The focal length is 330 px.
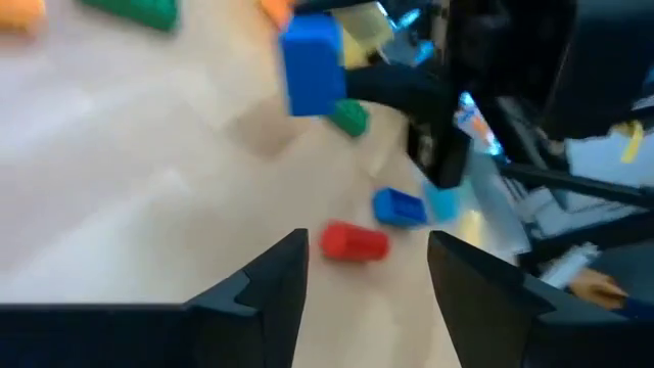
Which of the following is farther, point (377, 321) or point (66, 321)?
point (377, 321)

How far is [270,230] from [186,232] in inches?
2.49

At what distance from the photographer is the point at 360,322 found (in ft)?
0.906

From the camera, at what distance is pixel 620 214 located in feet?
1.655

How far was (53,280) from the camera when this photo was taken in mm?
156

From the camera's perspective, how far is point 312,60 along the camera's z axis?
0.136 meters

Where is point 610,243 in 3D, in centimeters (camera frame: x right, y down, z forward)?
(43.4, 8.7, 50.6)

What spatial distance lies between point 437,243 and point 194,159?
0.625 ft

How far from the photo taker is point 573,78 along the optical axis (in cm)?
12.6

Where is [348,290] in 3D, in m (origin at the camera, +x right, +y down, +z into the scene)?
(0.016, 0.088, 0.282)

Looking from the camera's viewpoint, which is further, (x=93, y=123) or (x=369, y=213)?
(x=369, y=213)

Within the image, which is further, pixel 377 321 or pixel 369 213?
pixel 369 213

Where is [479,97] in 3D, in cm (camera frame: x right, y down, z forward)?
(8.1, -4.8, 17.8)

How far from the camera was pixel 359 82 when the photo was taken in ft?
0.562

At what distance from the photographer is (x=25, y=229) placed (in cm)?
15.7

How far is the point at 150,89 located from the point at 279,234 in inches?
5.47

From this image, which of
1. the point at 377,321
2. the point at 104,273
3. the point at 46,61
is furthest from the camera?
the point at 377,321

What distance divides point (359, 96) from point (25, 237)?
0.177 m

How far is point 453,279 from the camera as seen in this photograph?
85mm

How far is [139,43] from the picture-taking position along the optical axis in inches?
9.42

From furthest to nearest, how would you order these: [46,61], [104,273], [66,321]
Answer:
[46,61]
[104,273]
[66,321]

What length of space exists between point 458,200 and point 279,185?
0.260m

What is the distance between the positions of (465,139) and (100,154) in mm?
212
